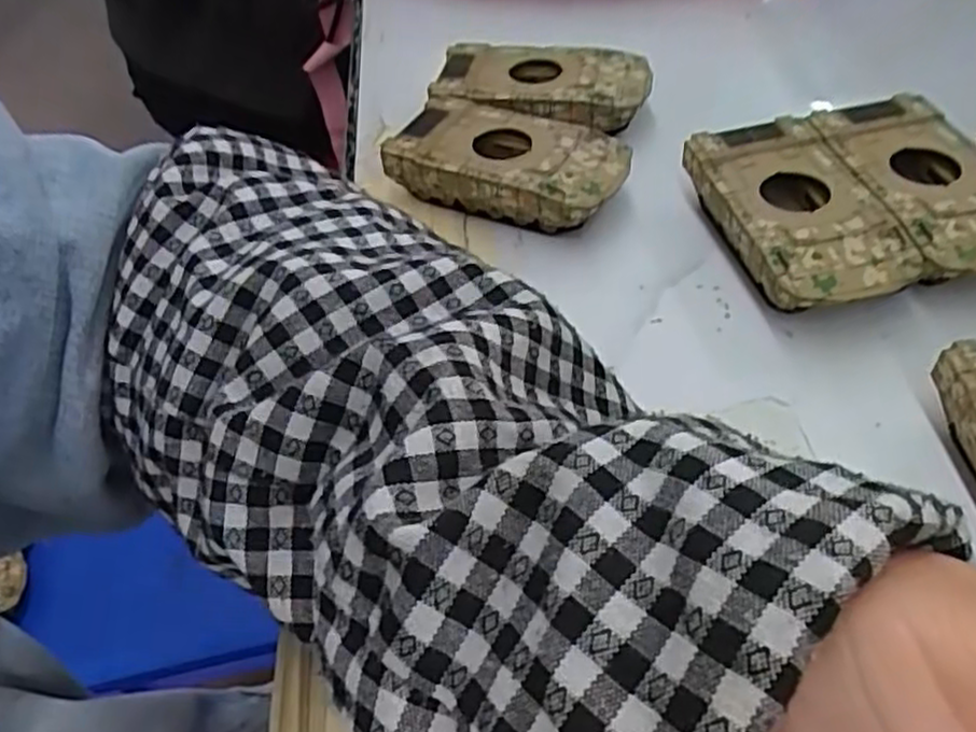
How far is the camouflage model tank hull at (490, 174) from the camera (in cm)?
33.2
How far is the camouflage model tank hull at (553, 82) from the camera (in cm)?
36.7
